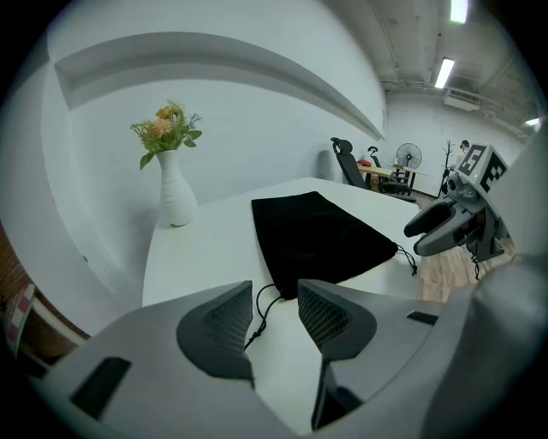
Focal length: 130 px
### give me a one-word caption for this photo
workspace

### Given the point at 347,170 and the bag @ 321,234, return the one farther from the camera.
the point at 347,170

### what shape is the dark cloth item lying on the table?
roughly rectangular

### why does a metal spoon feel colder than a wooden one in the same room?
metal conducts heat away from your hand faster than wood does.

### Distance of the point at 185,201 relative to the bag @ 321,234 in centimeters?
around 36 centimetres

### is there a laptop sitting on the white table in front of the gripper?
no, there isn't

